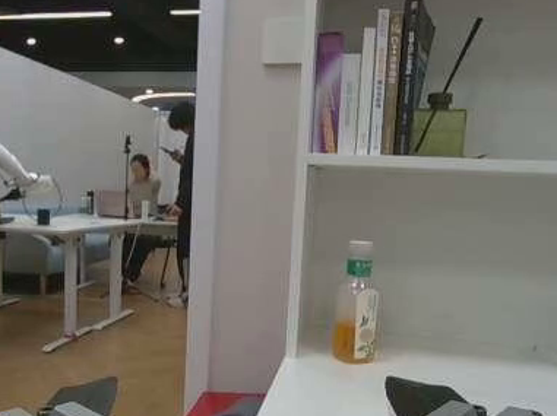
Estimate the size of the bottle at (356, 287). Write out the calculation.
Actual size ≈ 20.2 cm
Endpoints: (353, 363), (359, 242)
Size in the image = √((359 − 353)² + (363 − 242)²) = 121 px
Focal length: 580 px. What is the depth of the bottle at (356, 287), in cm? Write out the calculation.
Distance = focal length × actual size / size in the image = 580 × 20.2 / 121 = 96.8 cm
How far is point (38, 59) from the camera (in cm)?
692.1
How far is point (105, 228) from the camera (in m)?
3.985
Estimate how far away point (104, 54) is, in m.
6.746
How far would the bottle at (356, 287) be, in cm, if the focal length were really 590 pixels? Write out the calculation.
Distance = focal length × actual size / size in the image = 590 × 20.2 / 121 = 98.5 cm
